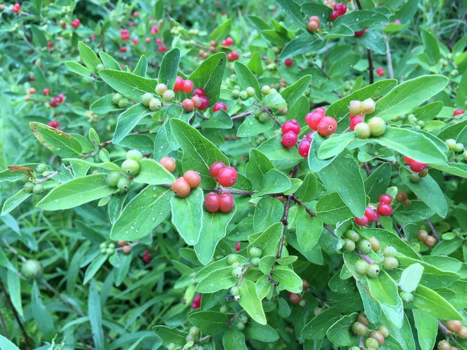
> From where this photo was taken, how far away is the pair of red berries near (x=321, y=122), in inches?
6.5 inches.
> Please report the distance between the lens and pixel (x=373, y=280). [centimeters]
15.5 centimeters.
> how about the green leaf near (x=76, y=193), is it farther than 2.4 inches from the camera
Yes.
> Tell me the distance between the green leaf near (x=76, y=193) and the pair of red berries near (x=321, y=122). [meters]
0.102 meters.
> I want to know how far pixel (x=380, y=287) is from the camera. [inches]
6.0 inches.
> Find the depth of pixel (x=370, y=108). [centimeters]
15.5 centimeters.
